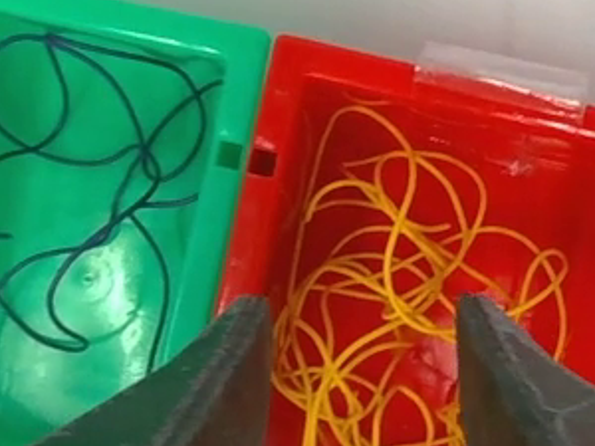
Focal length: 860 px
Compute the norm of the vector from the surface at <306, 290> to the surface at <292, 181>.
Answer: Around 4.9 cm.
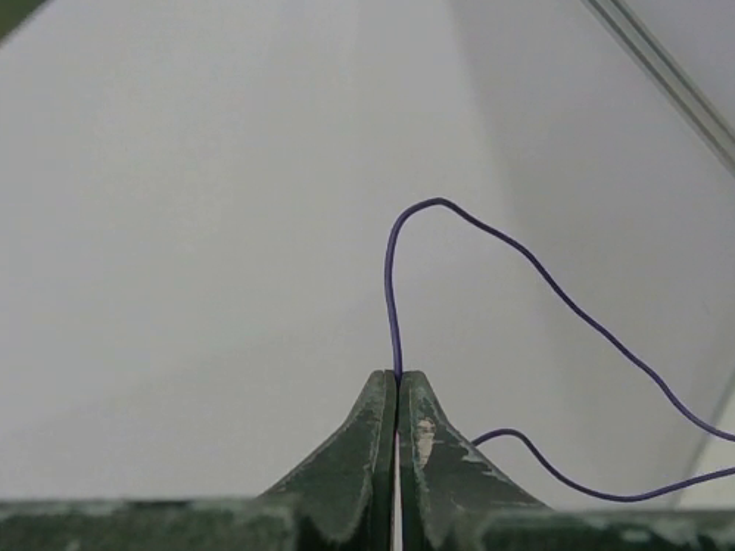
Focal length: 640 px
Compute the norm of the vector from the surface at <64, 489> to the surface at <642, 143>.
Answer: Around 82.7 cm.
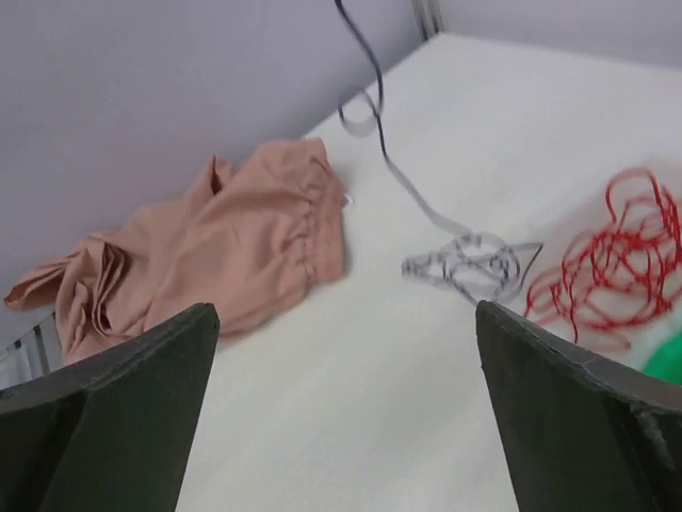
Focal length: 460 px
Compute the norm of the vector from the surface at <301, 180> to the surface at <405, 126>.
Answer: Around 18.5 cm.
